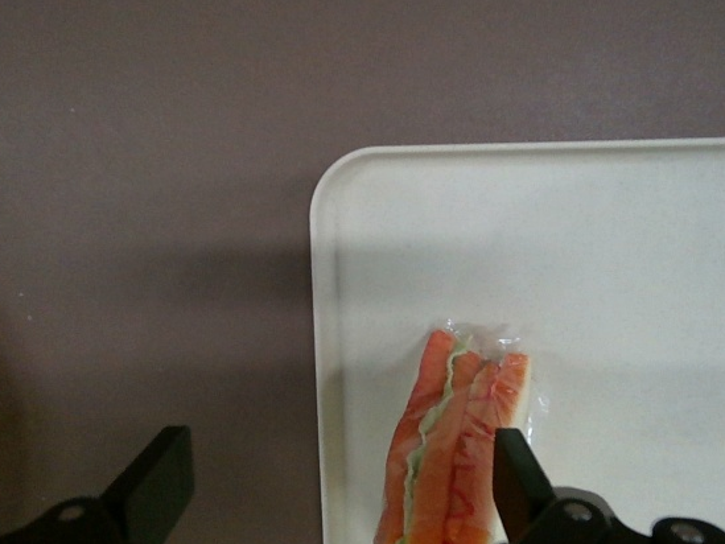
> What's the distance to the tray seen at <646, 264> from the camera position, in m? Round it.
It's roughly 0.24 metres from the lens.
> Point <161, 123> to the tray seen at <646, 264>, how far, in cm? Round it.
roughly 26 centimetres
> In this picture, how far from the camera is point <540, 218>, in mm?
The camera is 246 millimetres from point <540, 218>.
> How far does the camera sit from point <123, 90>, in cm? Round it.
It's about 28 centimetres away.
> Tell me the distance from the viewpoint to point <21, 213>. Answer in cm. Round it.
30 centimetres, roughly.
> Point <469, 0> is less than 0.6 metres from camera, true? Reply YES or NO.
YES
